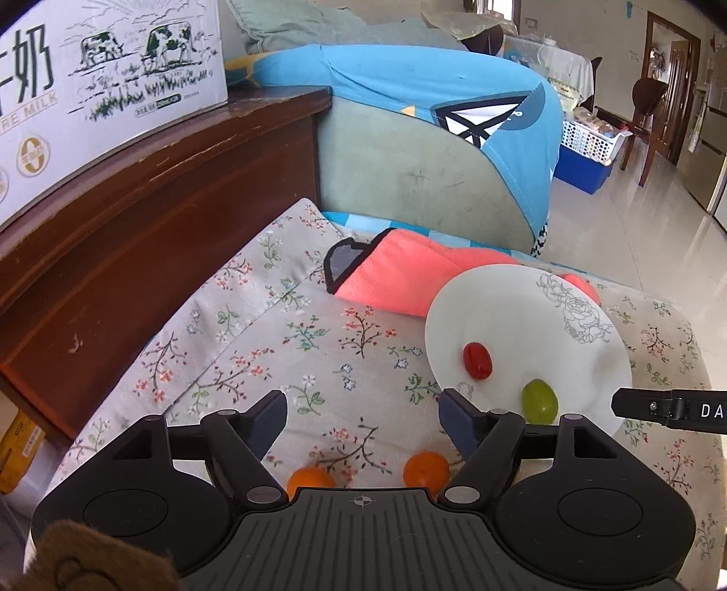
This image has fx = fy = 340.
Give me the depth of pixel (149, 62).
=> 7.6 in or so.
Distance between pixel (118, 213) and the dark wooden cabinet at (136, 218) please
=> Roughly 0.7 in in a straight line.
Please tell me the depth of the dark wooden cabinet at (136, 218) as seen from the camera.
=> Approximately 8.2 in.
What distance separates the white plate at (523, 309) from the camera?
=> About 11.9 in from the camera.
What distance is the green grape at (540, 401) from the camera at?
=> That's 8.6 in.
